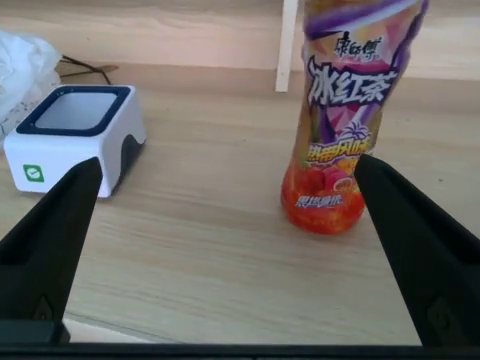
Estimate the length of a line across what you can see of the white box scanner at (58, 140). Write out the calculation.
Actual size ~ 13.3 cm
Endpoints: (5, 139), (144, 142)
Apparent size = sqrt((144 - 5)**2 + (142 - 139)**2) = 139 px
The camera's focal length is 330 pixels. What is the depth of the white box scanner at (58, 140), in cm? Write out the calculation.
Distance = focal length * actual size / apparent size = 330 * 13.3 / 139 = 31.6 cm
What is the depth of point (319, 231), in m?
0.260
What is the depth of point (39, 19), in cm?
67.1
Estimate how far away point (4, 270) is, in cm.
7.4
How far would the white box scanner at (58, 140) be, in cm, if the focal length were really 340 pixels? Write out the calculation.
Distance = focal length * actual size / apparent size = 340 * 13.3 / 139 = 32.5 cm
